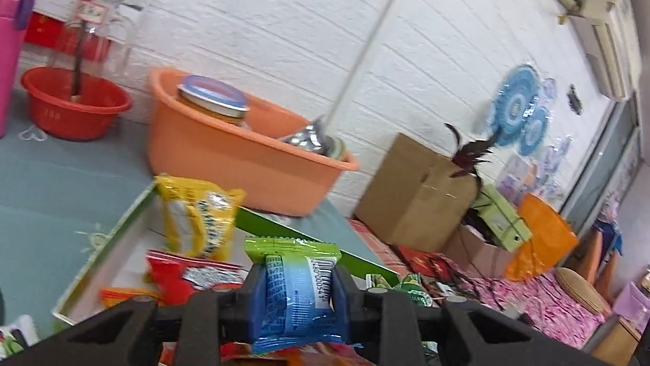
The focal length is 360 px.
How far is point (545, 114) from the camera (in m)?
1.137
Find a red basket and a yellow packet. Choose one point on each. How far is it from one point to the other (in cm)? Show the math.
Red basket: pixel (60, 116), depth: about 38.3 cm
Yellow packet: pixel (199, 213), depth: about 29.0 cm
Gap across the image: about 25.2 cm
Depth gap = 38.3 - 29.0 = 9.3 cm
Total distance = sqrt(gap across the image^2 + depth gap^2) = sqrt(25.2^2 + 9.3^2) = 26.9 cm
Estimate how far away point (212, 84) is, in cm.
50.2
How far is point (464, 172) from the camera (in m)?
0.753
